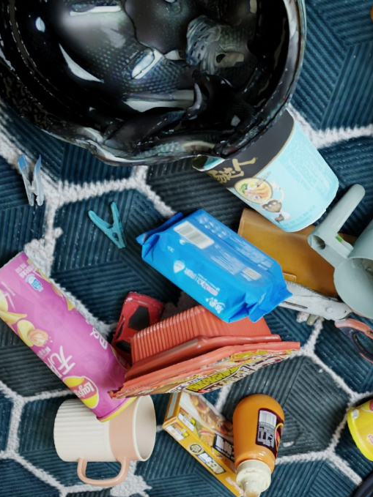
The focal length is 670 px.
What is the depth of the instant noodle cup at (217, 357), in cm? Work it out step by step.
Opposite edges: (112, 393), (270, 330)
Physical size ≈ 19.0 cm
Size in the image = √((270 - 112)² + (393 - 330)²) = 170 px
Depth = focal length × physical size / size in the image = 670 × 19.0 / 170 = 74.9 cm
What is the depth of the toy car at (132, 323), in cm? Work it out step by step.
Opposite edges: (152, 297), (121, 361)
Physical size ≈ 8.6 cm
Size in the image = √((152 - 121)² + (361 - 297)²) = 71 px
Depth = focal length × physical size / size in the image = 670 × 8.6 / 71 = 81.2 cm
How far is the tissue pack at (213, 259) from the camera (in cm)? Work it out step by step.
Opposite edges: (159, 226), (273, 310)
Physical size ≈ 14.8 cm
Size in the image = √((273 - 159)² + (310 - 226)²) = 142 px
Depth = focal length × physical size / size in the image = 670 × 14.8 / 142 = 69.8 cm
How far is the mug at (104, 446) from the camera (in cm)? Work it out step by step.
Opposite edges: (54, 441), (155, 441)
Physical size ≈ 12.8 cm
Size in the image = 155 - 54 = 101 px
Depth = focal length × physical size / size in the image = 670 × 12.8 / 101 = 84.9 cm
